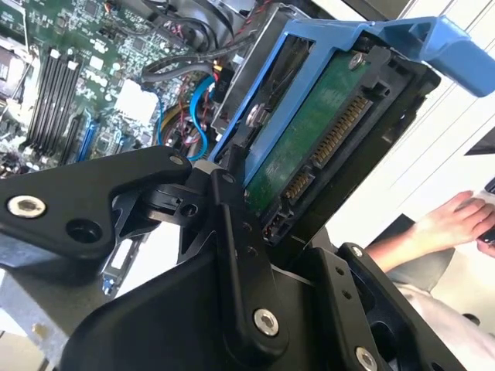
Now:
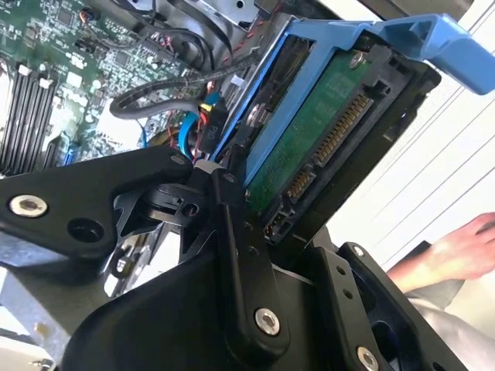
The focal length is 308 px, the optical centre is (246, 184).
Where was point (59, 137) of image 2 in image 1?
[82, 114]
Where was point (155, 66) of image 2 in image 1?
[167, 51]
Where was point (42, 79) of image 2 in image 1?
[70, 62]
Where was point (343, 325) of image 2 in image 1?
on the gripper
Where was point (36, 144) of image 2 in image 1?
[61, 120]
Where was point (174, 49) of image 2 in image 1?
[183, 35]
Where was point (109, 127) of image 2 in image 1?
[125, 105]
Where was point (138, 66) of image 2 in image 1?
[152, 51]
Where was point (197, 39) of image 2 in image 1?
[203, 26]
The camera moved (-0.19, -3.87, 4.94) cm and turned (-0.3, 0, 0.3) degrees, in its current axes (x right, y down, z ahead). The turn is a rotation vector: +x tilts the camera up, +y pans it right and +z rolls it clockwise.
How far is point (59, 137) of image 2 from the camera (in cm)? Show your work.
Same point in image 1: (82, 114)
Lens distortion: small
Without the rotation = (82, 114) rotated by (0.3, 0, -0.3) degrees = (81, 113)
Parallax in y = 113 - 137 = -24 px
Pixels from centre = 113 - 184 = -71 px
Depth = (focal length × move down - pixels from centre × move ahead) / parallax = (308 × (-3.87) - (-71) × 4.94) / (-24) = (-1191.96 - (-350.74)) / (-24) = -841.22 / (-24) = 35.1 cm
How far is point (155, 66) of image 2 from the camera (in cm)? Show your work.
Same point in image 1: (167, 51)
Lens distortion: small
Without the rotation = (167, 51) rotated by (0.3, 0, -0.3) degrees = (166, 49)
Parallax in y = 49 - 66 = -17 px
Pixels from centre = 49 - 184 = -135 px
Depth = (focal length × move down - pixels from centre × move ahead) / parallax = (308 × (-3.87) - (-135) × 4.94) / (-17) = (-1191.96 - (-666.9)) / (-17) = -525.06 / (-17) = 30.9 cm
